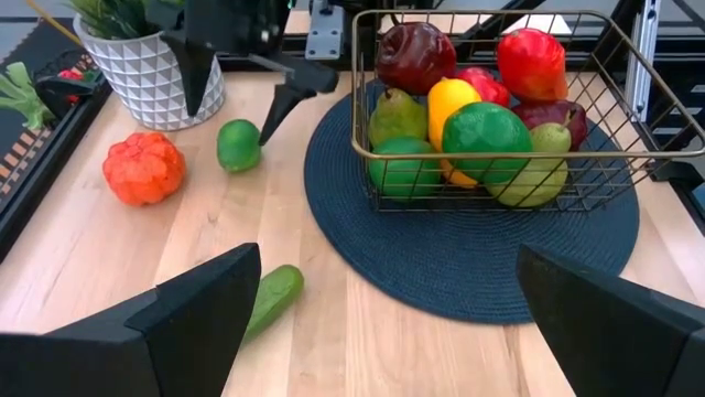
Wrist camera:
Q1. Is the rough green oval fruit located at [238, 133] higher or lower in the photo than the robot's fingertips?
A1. In the photo, the rough green oval fruit located at [238, 133] appears higher than the robot's fingertips.

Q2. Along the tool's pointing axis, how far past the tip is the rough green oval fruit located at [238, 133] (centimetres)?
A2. About 29.7 centimetres, forward only.

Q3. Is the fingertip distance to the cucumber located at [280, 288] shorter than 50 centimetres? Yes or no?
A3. Yes

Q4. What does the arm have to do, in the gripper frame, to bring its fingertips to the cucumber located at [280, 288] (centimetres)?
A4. Go 7.5 centimetres to the left, 11.8 centimetres down and 16.4 centimetres forward.

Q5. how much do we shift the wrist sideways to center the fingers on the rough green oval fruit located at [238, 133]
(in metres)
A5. I'd say 0.140 metres to the left.

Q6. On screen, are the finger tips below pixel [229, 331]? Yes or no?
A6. No.

